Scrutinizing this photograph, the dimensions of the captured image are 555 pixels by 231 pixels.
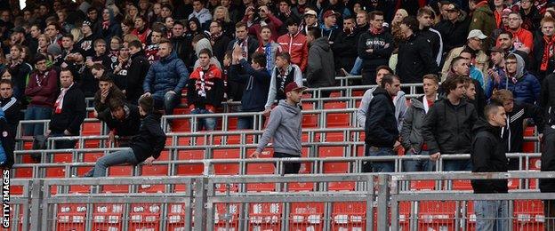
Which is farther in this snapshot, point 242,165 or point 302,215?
point 242,165

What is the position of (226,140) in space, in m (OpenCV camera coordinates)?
(-0.70, 0.35, 21.08)

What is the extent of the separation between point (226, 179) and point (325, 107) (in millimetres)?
7324

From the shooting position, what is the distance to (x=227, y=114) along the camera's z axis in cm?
2128

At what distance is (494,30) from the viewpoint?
70.6 feet

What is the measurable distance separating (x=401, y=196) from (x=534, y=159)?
3908mm

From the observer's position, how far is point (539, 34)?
821 inches

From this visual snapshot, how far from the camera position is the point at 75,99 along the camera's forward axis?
74.8 ft

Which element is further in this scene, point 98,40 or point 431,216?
point 98,40

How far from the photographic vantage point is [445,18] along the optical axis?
2244cm

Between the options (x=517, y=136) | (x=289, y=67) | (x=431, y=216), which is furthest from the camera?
(x=289, y=67)

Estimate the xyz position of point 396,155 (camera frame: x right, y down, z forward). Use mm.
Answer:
(1387, 462, 17984)

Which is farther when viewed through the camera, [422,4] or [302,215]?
[422,4]

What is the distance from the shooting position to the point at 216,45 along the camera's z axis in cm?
2441

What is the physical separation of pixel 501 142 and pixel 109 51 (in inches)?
439

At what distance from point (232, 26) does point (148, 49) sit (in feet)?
6.09

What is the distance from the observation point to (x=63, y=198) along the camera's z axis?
1543cm

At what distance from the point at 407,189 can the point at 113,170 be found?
6.45 meters

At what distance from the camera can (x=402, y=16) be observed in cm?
2189

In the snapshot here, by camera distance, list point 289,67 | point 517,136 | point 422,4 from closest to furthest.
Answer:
point 517,136, point 289,67, point 422,4

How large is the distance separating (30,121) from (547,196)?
11896 millimetres

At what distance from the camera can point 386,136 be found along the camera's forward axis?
17828mm

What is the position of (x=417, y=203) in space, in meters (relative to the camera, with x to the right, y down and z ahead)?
(1.26, 0.79, 13.80)
